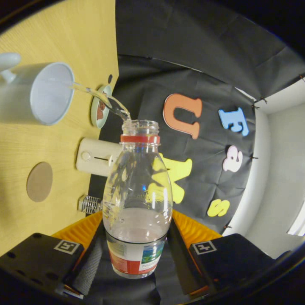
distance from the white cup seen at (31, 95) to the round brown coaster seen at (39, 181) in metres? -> About 0.237 metres
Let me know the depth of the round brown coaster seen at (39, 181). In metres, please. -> About 0.222 metres
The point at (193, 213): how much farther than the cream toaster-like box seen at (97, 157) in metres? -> About 0.554 metres
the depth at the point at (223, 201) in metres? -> About 1.100 metres
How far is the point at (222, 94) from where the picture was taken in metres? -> About 1.022 metres
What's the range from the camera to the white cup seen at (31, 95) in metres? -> About 0.082 metres
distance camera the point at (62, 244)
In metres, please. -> About 0.053 metres
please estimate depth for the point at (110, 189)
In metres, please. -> About 0.100 metres
